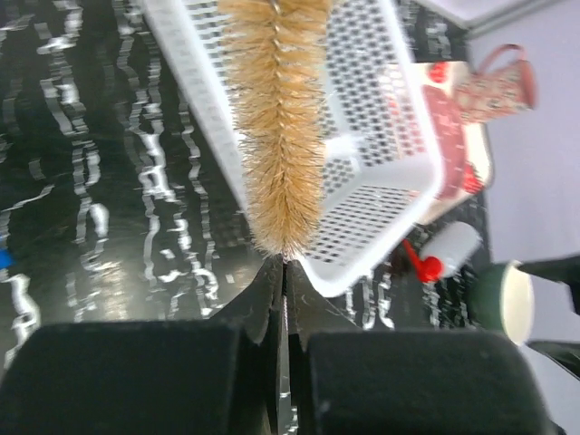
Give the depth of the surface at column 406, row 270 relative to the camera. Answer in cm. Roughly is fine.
About 56cm.
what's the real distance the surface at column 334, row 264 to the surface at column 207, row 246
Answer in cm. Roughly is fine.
Close to 12cm.
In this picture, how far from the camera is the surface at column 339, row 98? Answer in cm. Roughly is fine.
Roughly 45cm from the viewpoint.
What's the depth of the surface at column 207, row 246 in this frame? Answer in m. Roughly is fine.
0.34m, roughly.
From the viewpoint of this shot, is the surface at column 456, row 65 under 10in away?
No
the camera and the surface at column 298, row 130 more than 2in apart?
Yes
